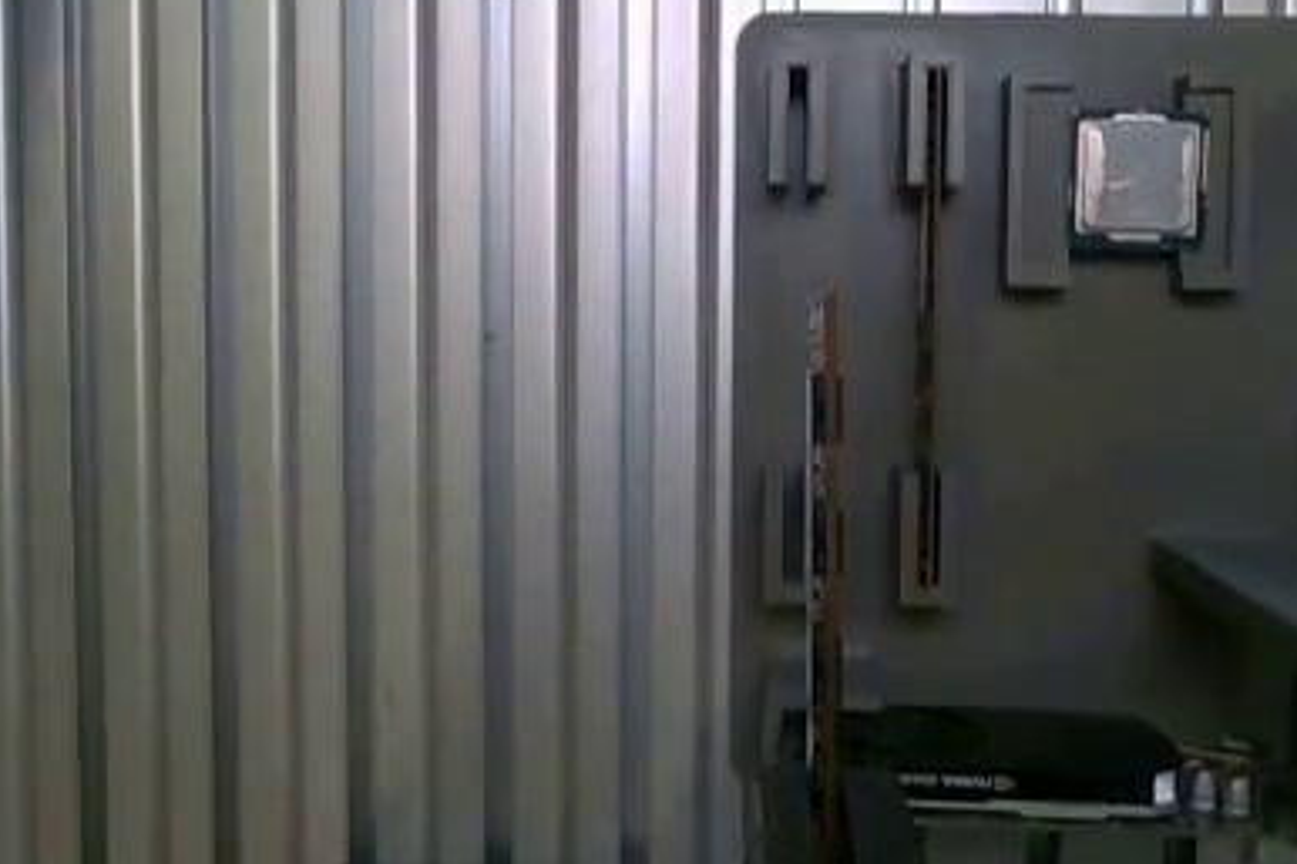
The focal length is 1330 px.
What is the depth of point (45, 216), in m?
0.374
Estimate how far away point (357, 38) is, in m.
0.369
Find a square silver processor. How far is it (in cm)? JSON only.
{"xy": [1140, 163], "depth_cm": 35.0}
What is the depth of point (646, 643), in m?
0.378
